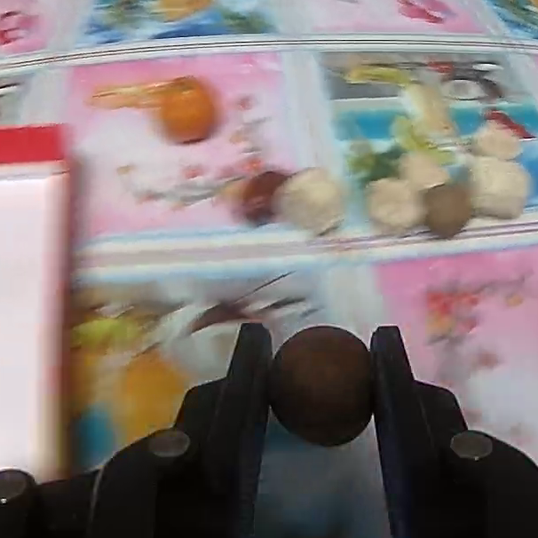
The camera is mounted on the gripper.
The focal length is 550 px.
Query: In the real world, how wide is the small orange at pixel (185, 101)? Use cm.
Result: 2.7
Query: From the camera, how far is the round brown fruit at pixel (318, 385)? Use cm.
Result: 10.5
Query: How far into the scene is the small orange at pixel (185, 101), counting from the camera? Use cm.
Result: 24.2
